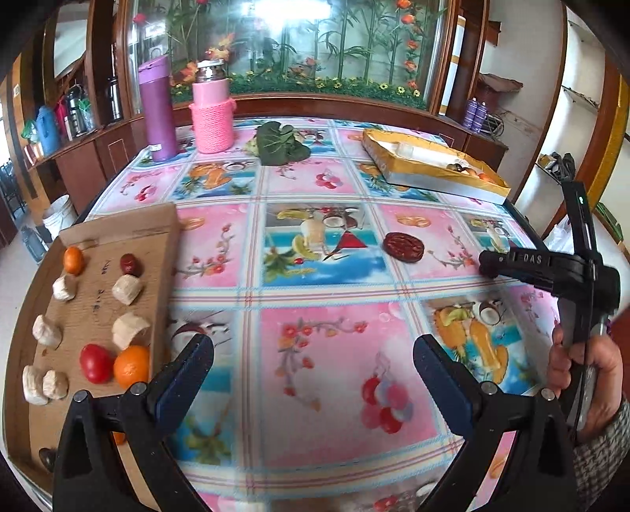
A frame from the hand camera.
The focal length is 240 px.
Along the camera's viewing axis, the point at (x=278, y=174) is 351 mm out.
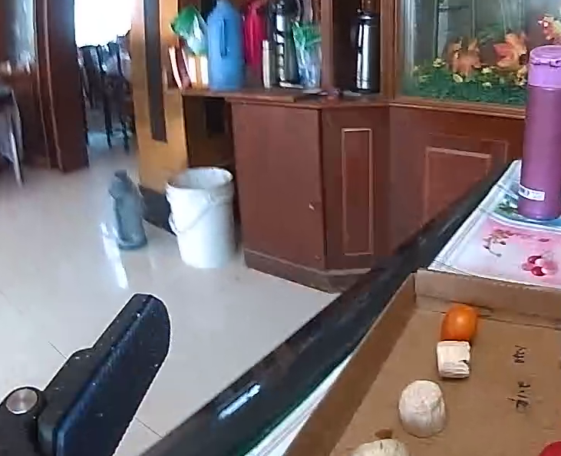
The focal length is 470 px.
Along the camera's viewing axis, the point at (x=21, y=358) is 1505 mm out.
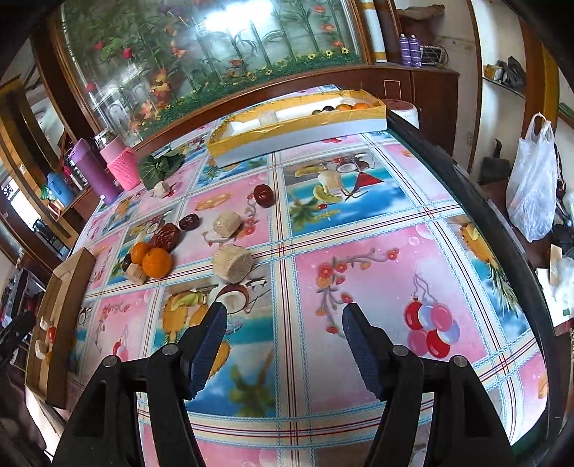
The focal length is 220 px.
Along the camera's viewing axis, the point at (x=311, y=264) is 181 mm out.
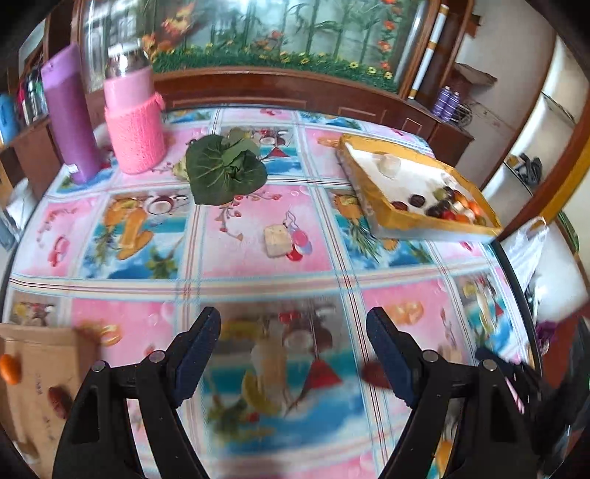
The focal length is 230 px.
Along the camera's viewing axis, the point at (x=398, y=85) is 969 mm out.
